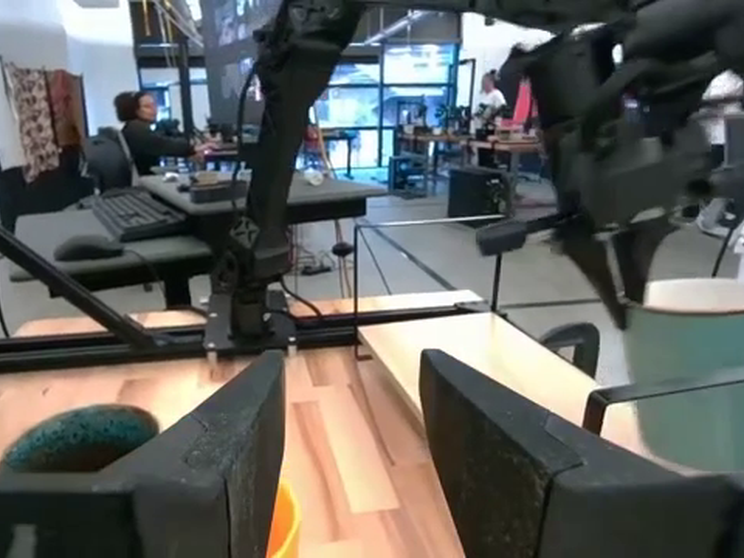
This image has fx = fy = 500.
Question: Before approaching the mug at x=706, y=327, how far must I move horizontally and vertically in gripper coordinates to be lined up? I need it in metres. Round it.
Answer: Right 0.24 metres, down 0.08 metres

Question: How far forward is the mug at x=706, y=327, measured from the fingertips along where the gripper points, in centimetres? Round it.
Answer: About 19 centimetres

